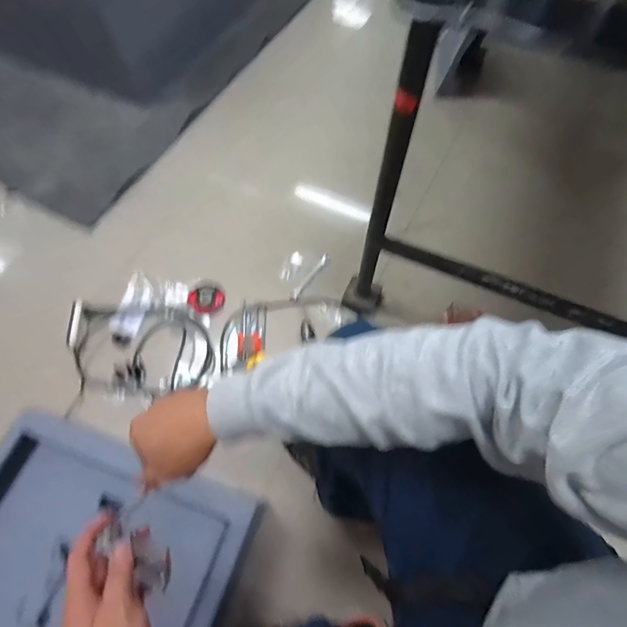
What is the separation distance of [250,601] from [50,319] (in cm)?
71.4

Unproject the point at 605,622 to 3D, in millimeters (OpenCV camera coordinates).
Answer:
(160, 169, 203)

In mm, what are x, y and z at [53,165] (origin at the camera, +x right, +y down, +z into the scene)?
(-710, -403, 1013)

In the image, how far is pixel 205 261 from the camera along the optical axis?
107.2 centimetres

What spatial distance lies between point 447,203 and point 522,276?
0.362 m

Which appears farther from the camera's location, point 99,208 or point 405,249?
point 99,208

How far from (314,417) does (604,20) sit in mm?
389

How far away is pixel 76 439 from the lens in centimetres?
70.4

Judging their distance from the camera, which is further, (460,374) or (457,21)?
(457,21)

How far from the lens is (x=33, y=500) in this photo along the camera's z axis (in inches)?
25.18

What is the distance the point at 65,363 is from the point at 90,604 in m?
0.636

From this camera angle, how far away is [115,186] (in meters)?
1.034

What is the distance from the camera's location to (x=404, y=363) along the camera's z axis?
0.263 metres

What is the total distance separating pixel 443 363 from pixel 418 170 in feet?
3.535

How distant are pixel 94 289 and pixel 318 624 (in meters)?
0.840

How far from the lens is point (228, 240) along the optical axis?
1.096 m

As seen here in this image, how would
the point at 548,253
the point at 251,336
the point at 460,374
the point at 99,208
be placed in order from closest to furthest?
the point at 460,374
the point at 251,336
the point at 99,208
the point at 548,253

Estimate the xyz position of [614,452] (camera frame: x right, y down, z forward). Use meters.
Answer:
(0.153, 0.071, 0.189)

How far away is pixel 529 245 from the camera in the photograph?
4.070 ft

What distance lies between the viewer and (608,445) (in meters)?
0.190

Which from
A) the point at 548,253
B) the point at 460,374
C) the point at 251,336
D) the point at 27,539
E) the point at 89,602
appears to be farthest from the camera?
the point at 548,253

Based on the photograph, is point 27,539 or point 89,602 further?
point 27,539

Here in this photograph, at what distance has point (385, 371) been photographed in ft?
0.883
